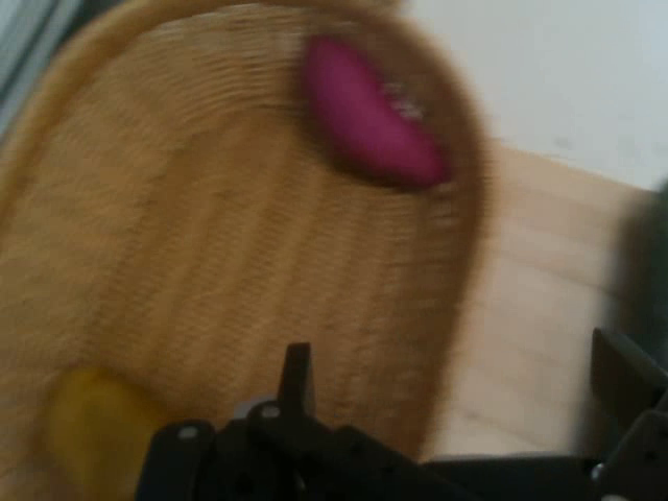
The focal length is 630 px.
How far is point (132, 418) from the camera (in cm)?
31.1
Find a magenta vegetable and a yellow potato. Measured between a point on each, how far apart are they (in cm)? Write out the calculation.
Magenta vegetable: pixel (388, 143), depth ≈ 36.0 cm
Yellow potato: pixel (102, 420), depth ≈ 31.1 cm
Difference across the image ≈ 20.4 cm
Depth difference = 36.0 - 31.1 = 4.9 cm
Straight-line distance = √(difference across the image² + depth difference²) = √(20.4² + 4.9²) = 21.0 cm
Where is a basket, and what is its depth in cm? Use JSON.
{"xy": [186, 232], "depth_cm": 38.6}
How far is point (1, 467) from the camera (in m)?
0.338
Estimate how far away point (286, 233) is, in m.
0.380
